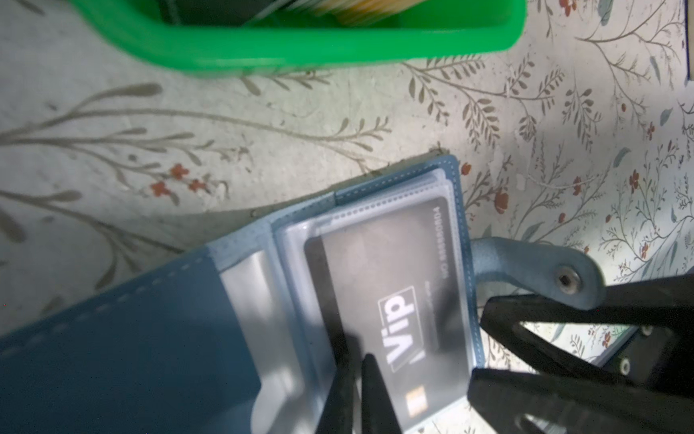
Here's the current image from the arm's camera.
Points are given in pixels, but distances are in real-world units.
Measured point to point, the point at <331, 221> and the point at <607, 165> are 22.7 centimeters apart.
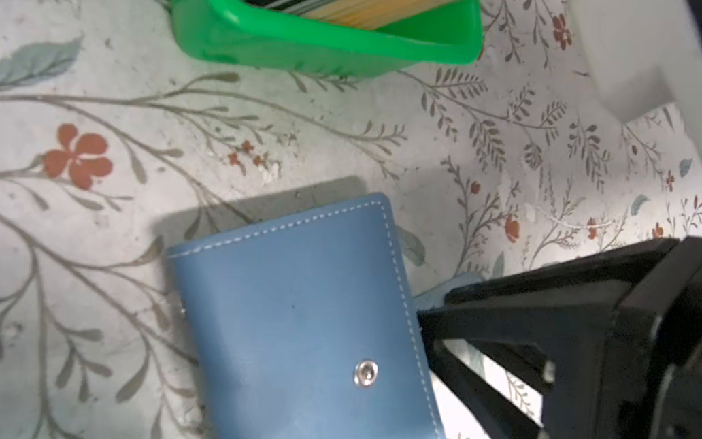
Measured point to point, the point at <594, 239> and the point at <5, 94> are 29.0 centimeters apart.
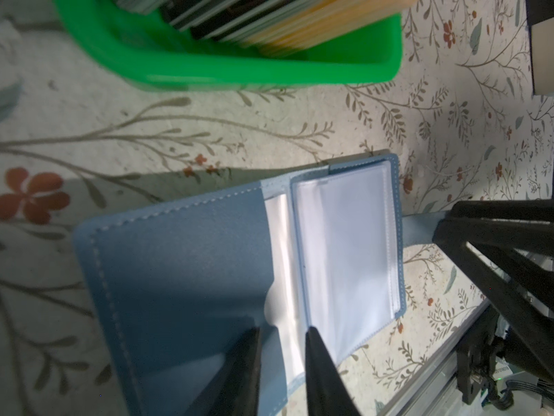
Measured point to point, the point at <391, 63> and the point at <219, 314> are 10.4 centimeters apart.
